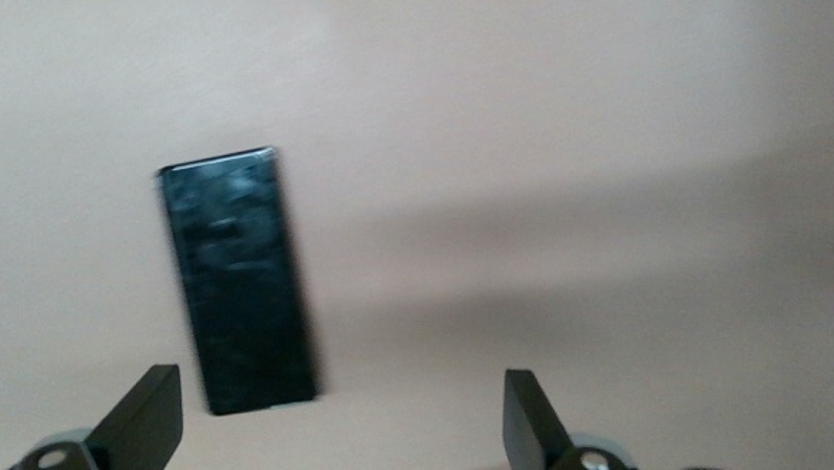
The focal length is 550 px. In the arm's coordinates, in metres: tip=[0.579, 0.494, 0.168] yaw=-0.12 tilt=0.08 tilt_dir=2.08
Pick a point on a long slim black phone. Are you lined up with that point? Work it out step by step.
Long slim black phone: at (236, 281)
Where the gripper would land: (376, 265)
Offset right in the picture ≈ -0.085 m
Offset up in the picture ≈ -0.009 m
Picture right, in the arm's axes = (cos(yaw), sin(yaw)) = (cos(-0.12), sin(-0.12)) = (0.993, -0.120)
Picture up, in the arm's axes = (-sin(yaw), cos(yaw)) = (0.120, 0.993)
Move = offset right × picture right + offset up × picture up = -0.085 × (0.993, -0.120) + (-0.009) × (0.120, 0.993) = (-0.085, 0.001) m
Goal = tip + move = (0.579, 0.494) + (-0.085, 0.001) = (0.494, 0.495) m
Distance to move = √((-0.085)² + 0.001²) = 0.085 m
Lined up (within 0.02 m)? 0.085 ≥ 0.02, so no
